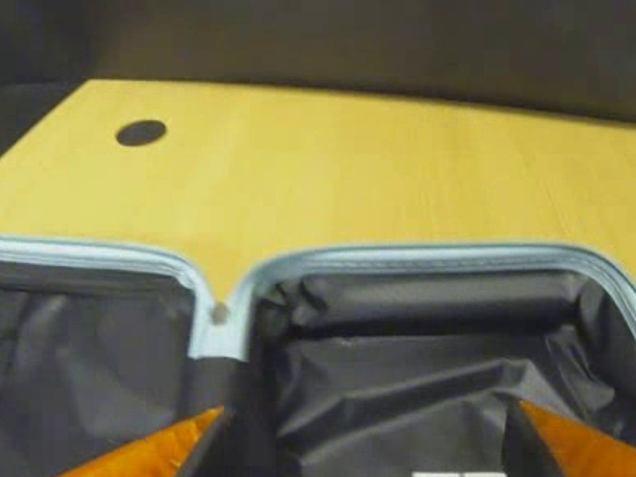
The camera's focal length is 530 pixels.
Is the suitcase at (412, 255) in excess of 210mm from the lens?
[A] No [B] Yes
[B] Yes
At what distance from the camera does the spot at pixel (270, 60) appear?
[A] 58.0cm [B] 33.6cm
[A] 58.0cm
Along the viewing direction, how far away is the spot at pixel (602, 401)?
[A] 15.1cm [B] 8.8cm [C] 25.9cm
[C] 25.9cm
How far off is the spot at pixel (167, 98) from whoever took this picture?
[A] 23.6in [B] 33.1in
[A] 23.6in
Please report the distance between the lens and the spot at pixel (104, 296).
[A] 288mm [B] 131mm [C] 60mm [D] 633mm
[A] 288mm
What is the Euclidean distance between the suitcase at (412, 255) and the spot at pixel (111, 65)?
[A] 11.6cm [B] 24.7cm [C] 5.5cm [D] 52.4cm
[D] 52.4cm
